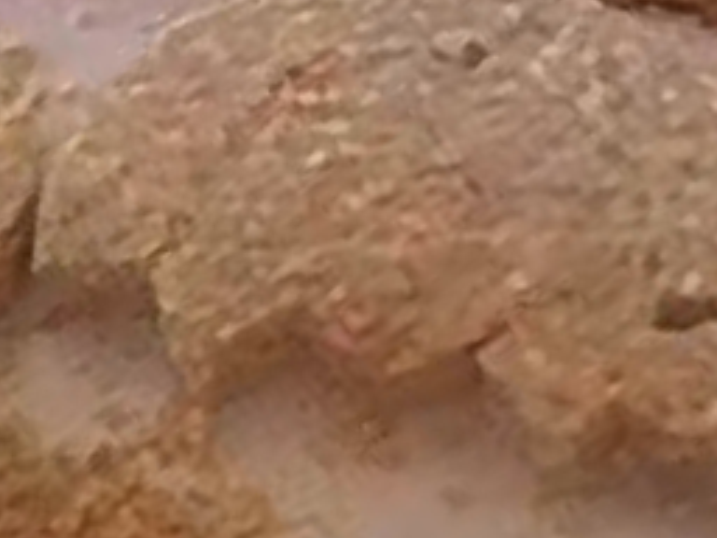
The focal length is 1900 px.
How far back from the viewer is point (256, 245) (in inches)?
30.74

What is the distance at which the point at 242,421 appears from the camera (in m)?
0.791

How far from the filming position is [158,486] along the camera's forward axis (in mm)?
774

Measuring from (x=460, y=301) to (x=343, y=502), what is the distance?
3.70 inches

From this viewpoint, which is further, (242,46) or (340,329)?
(242,46)

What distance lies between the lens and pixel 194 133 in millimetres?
806

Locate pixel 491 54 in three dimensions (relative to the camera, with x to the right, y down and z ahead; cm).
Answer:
(5.6, -9.3, 84.1)

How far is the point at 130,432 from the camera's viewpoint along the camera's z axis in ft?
2.582

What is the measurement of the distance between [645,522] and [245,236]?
19.4 cm

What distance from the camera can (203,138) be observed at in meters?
0.804

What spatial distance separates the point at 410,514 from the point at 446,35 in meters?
0.214

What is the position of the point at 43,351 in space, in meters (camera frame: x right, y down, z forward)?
(-0.136, 0.036, 0.816)

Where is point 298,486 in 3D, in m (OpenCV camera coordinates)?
(-0.025, 0.088, 0.778)

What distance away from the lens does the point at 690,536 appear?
2.541ft

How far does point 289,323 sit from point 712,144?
0.191 metres

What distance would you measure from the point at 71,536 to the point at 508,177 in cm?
23.4

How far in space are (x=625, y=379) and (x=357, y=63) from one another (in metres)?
0.190

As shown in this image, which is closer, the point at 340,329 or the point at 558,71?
the point at 340,329

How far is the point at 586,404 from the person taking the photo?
2.434 ft

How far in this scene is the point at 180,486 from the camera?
774mm
